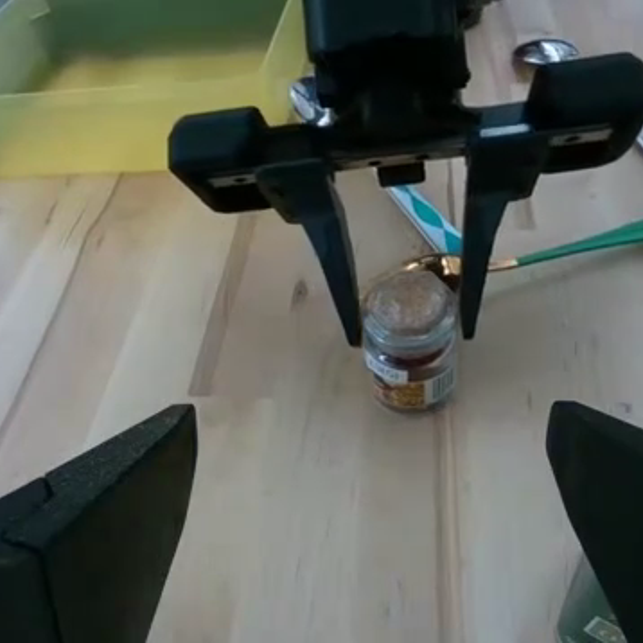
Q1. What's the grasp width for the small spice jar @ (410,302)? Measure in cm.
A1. 3.6 cm

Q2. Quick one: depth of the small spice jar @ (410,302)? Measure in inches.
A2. 8.8 in

